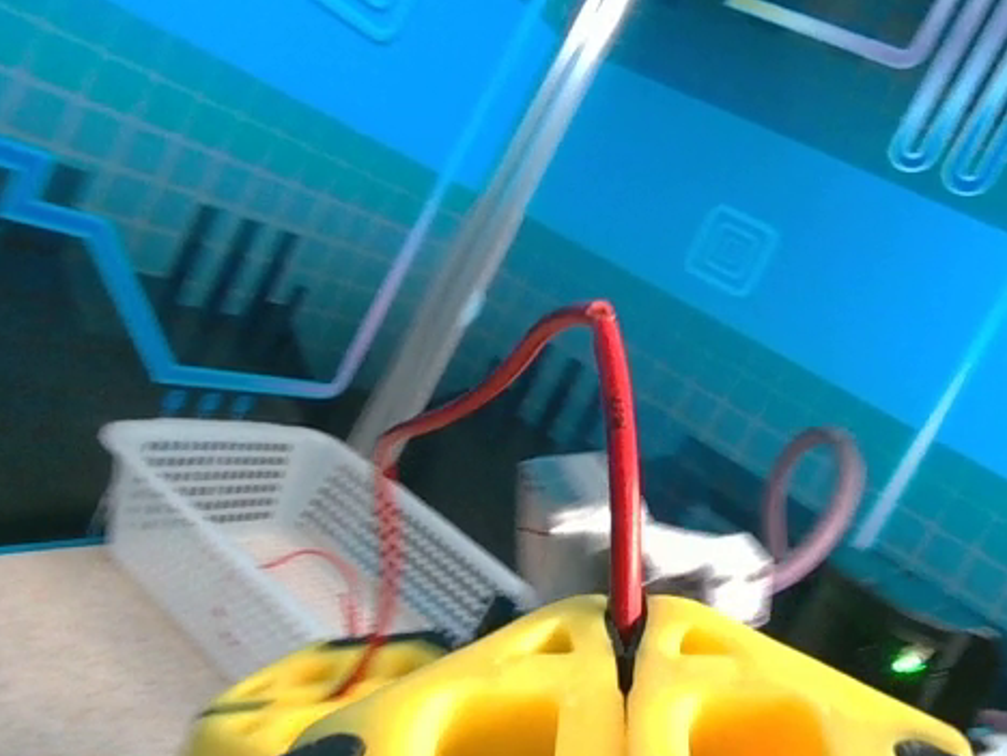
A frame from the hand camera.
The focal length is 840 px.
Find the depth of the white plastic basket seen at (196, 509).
The white plastic basket seen at (196, 509) sits about 74.7 cm away.
